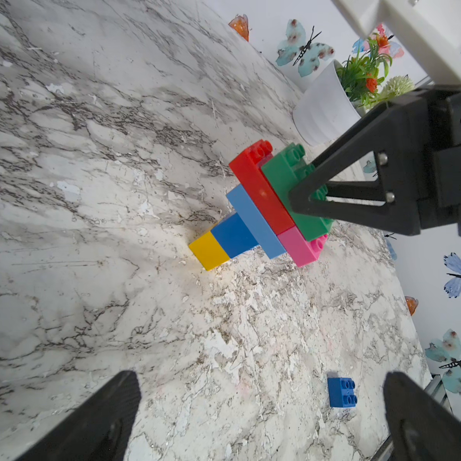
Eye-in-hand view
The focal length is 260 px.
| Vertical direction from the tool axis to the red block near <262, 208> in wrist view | up |
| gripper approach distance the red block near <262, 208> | 11.2 cm |
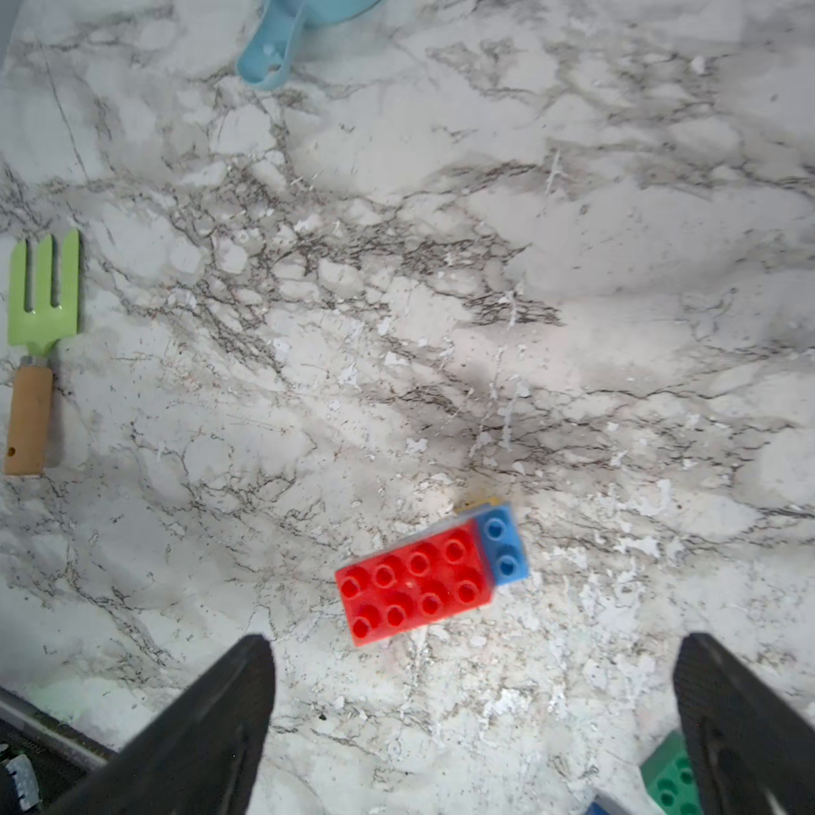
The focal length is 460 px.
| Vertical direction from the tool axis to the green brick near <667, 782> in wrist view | down |
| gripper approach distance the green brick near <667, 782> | 8.0 cm |
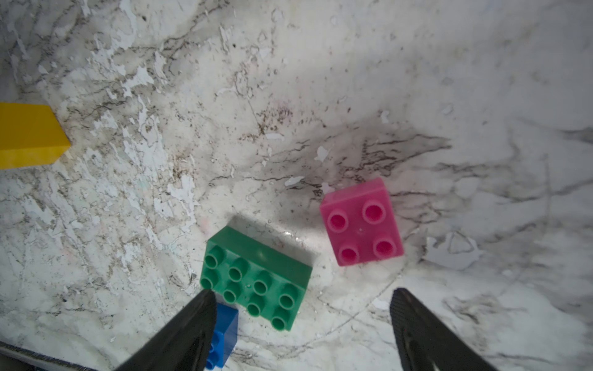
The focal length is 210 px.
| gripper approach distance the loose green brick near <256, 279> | 1.8 cm |
